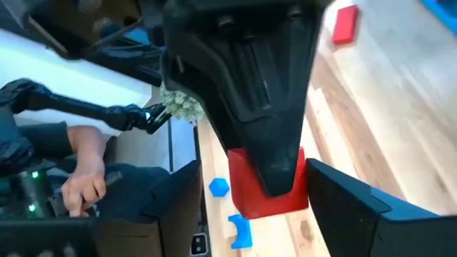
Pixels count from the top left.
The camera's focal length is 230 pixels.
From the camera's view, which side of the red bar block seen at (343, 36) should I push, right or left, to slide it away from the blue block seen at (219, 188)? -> Left
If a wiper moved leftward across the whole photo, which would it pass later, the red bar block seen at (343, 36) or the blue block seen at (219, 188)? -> The blue block
